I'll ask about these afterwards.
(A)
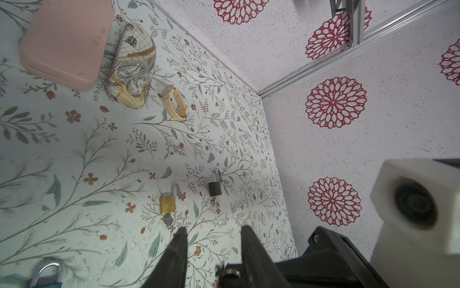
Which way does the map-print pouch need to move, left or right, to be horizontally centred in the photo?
Right
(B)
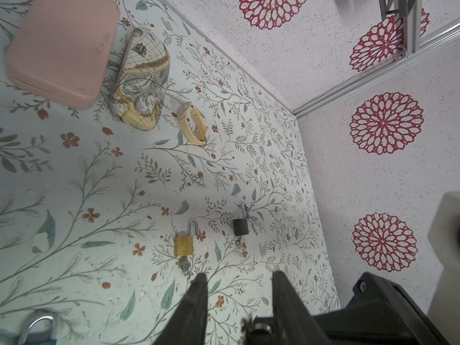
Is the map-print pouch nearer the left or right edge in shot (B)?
Left
